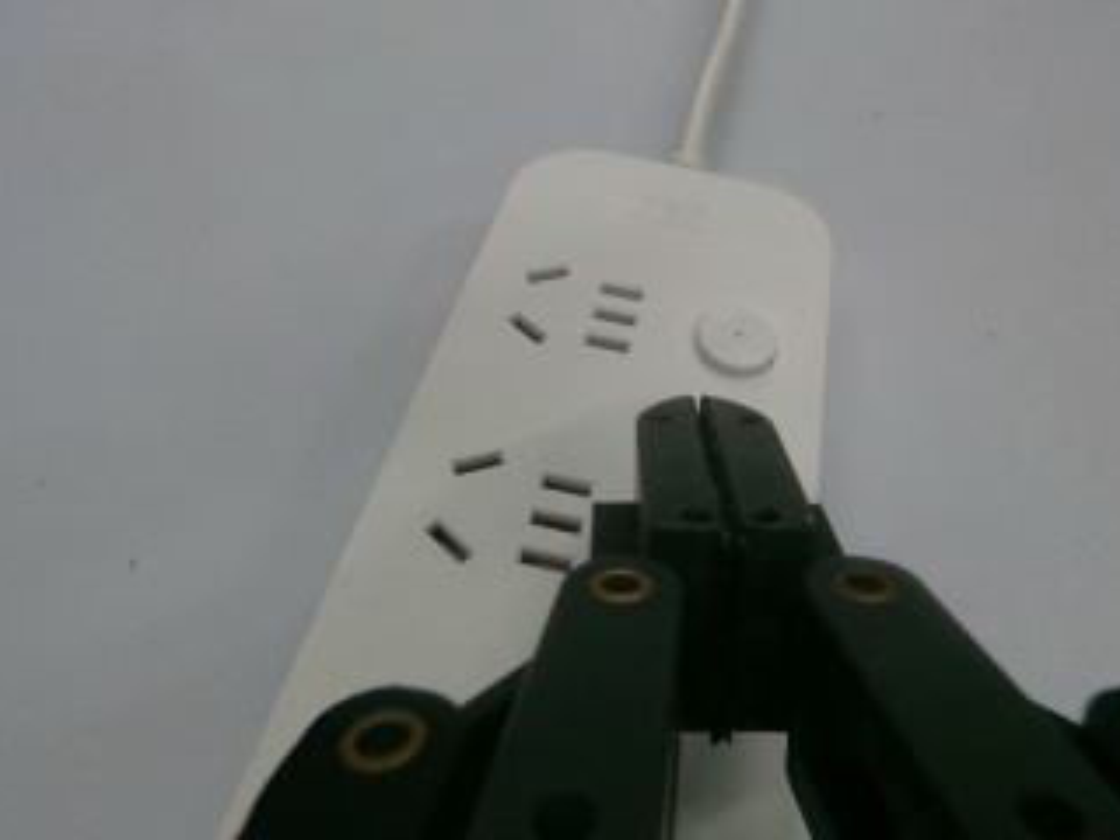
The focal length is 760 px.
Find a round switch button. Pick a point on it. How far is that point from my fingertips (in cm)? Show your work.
Where the fingertips would meet: pixel (684, 470), depth ≈ 11.4 cm
Round switch button: pixel (736, 337), depth ≈ 13.6 cm
Forward = object depth - fingertip depth = 13.6 - 11.4 = 2.2 cm
Right of the fingertips ≈ 1.1 cm
Down from the fingertips ≈ -2.2 cm
Total distance = √(forward² + right² + down²) = √(2.2² + 1.1² + (-2.2)²) = 3.3 cm
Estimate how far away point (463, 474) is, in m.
0.117
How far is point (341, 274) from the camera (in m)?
0.179
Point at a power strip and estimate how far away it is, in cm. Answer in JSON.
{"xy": [579, 421], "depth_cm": 12.5}
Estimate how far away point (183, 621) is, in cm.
13.1
